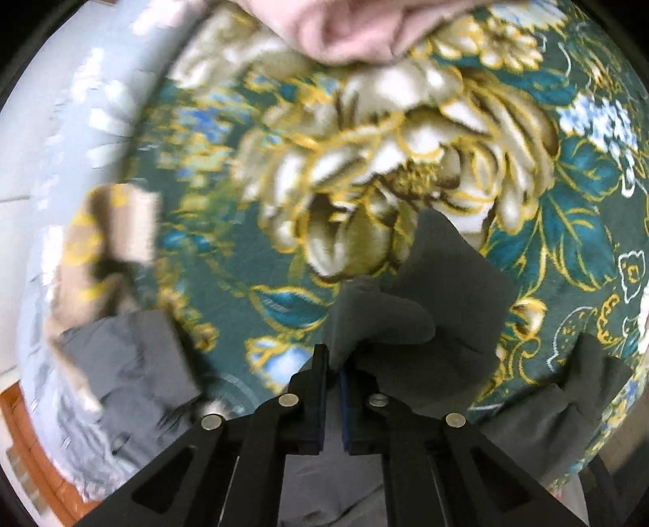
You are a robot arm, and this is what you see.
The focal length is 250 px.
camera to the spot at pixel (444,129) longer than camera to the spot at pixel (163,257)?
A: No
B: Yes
A
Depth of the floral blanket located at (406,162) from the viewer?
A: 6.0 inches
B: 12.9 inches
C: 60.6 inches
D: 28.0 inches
A
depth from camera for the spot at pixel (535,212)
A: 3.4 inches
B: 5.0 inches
B
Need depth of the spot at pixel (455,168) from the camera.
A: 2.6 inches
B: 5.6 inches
B
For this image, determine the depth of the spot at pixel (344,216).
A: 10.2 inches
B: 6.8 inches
B
